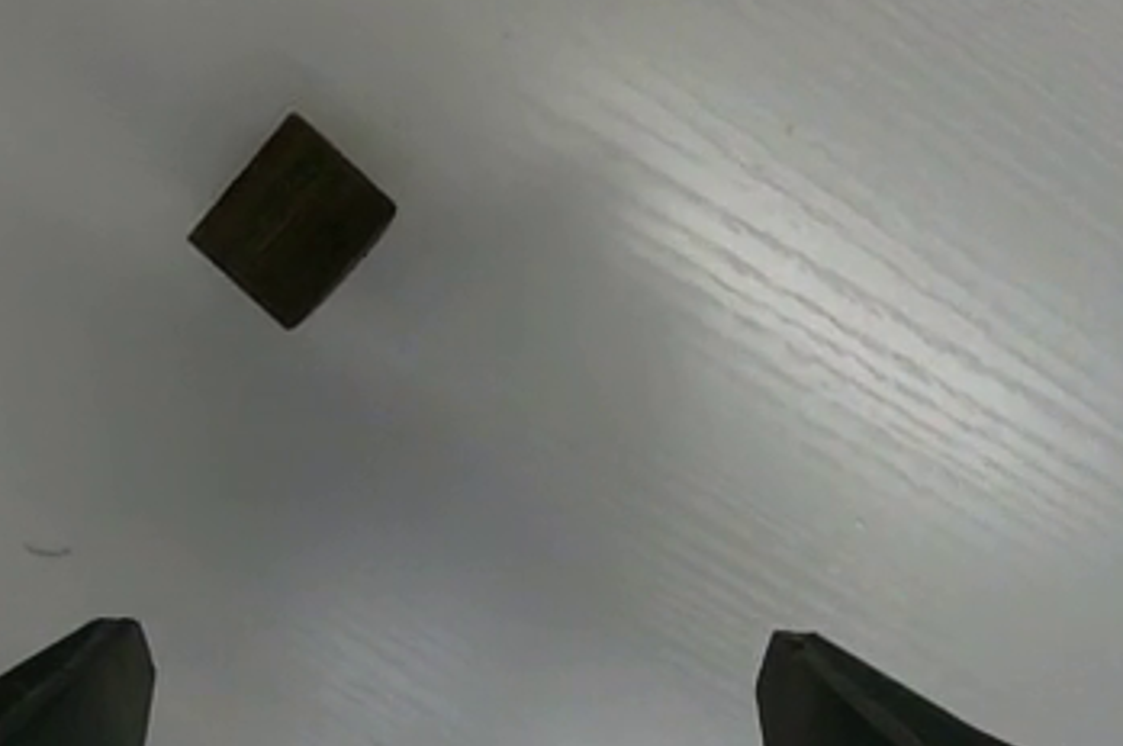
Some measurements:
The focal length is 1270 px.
Side to side, the width of the small dark brown wooden block at pixel (291, 229) is about 3.4 centimeters.
